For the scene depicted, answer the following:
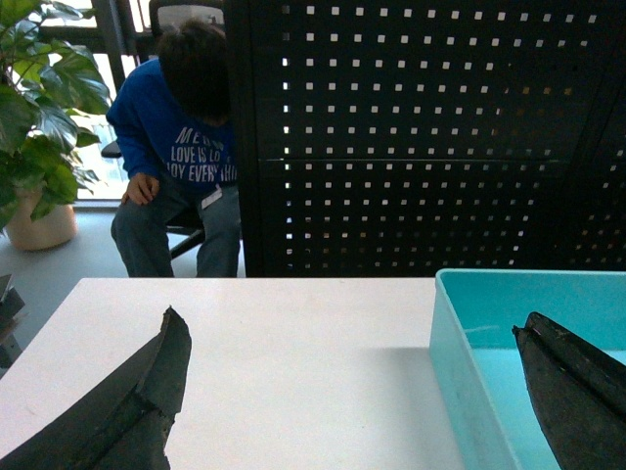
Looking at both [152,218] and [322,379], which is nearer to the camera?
[322,379]

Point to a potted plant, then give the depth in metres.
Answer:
(39,128), 1.303 metres

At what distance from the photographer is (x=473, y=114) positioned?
69.3 centimetres

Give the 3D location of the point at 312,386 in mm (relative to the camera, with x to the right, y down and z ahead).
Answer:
(-10, 141, 393)

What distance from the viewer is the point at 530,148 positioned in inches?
28.88

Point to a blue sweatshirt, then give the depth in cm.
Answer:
[170,147], 107.9 cm

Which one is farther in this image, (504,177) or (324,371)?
(504,177)

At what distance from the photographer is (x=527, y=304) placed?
1.337 feet

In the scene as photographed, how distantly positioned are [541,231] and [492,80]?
1.139 ft

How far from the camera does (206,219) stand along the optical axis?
3.812 ft

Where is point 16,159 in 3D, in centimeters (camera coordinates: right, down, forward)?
(-104.0, -29.0, 133.7)

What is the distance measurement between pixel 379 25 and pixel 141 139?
0.78 meters

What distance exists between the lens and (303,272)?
84.0cm

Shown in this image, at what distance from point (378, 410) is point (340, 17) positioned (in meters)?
0.56

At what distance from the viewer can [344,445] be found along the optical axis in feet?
1.13

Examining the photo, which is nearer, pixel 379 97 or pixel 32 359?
pixel 32 359

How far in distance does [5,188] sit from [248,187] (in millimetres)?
1063

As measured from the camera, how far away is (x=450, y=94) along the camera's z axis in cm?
67.2

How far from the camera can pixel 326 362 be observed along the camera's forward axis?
1.373ft
